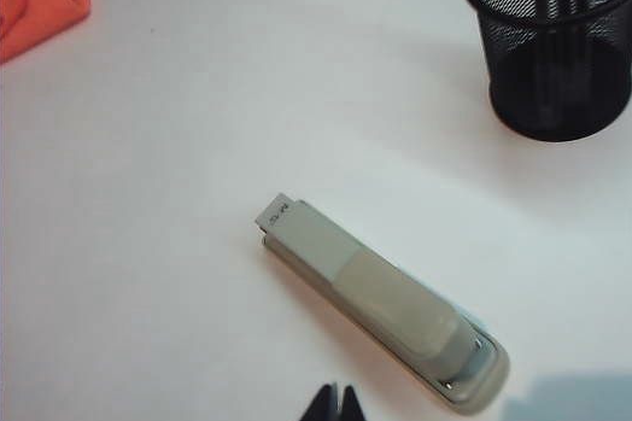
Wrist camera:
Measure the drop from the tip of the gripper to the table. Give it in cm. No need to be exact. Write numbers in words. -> nineteen centimetres
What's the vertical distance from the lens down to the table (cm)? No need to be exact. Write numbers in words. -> twenty-eight centimetres
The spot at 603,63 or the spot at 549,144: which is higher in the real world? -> the spot at 603,63
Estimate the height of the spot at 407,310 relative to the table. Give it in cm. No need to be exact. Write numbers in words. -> six centimetres
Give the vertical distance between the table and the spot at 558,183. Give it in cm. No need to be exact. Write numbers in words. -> zero centimetres
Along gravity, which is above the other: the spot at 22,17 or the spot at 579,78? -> the spot at 579,78
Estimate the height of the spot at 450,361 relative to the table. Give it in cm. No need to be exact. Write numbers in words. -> five centimetres
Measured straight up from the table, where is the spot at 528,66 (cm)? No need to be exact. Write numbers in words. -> six centimetres
